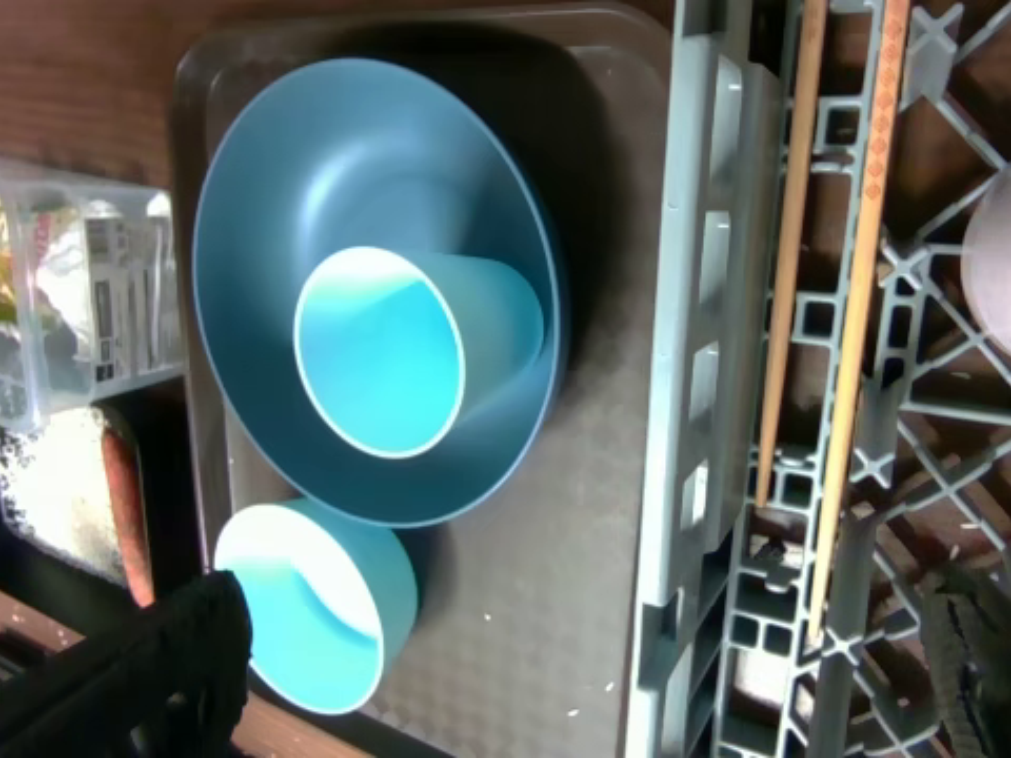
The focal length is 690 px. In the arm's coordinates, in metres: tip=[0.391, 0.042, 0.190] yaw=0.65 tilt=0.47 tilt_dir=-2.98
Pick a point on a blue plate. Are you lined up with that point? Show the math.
Blue plate: at (359, 161)
Going straight down, the gripper lands at: (771, 380)
Offset right in the image ≈ -0.199 m
Offset up in the image ≈ 0.086 m
Image right, in the arm's axes = (cos(yaw), sin(yaw)) = (cos(0.65), sin(0.65)) = (0.796, 0.605)
Image up, in the arm's axes = (-sin(yaw), cos(yaw)) = (-0.605, 0.796)
Move = offset right · image right + offset up · image up = -0.199 · (0.796, 0.605) + 0.086 · (-0.605, 0.796) = (-0.210, -0.052) m
New position = tip + move = (0.391, 0.042) + (-0.210, -0.052) = (0.181, -0.010) m
Length of the move = √((-0.210)² + (-0.052)²) = 0.216 m
Lined up (within 0.02 m)? 0.216 ≥ 0.02, so no
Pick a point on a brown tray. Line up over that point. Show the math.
Brown tray: at (508, 674)
Going straight down, the gripper lands at: (771, 380)
Offset right in the image ≈ -0.129 m
Offset up in the image ≈ -0.181 m
Image right, in the arm's axes = (cos(yaw), sin(yaw)) = (cos(0.65), sin(0.65)) = (0.796, 0.605)
Image up, in the arm's axes = (-sin(yaw), cos(yaw)) = (-0.605, 0.796)
Move = offset right · image right + offset up · image up = -0.129 · (0.796, 0.605) + (-0.181) · (-0.605, 0.796) = (0.007, -0.222) m
New position = tip + move = (0.391, 0.042) + (0.007, -0.222) = (0.398, -0.180) m
Length of the move = √(0.007² + (-0.222)²) = 0.222 m
Lined up already (within 0.02 m)? 0.222 ≥ 0.02, so no
